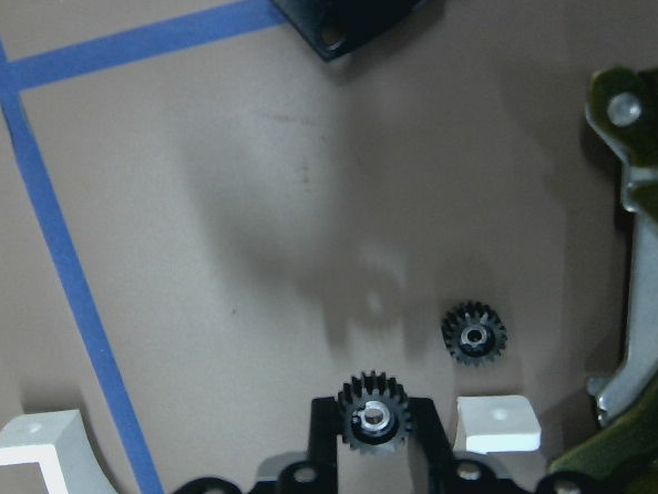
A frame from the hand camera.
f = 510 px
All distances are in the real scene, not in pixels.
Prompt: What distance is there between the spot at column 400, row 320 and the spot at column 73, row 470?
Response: 13.6 centimeters

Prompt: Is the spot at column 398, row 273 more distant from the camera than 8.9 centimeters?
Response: yes

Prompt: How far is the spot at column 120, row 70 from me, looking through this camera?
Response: 17.0 centimeters

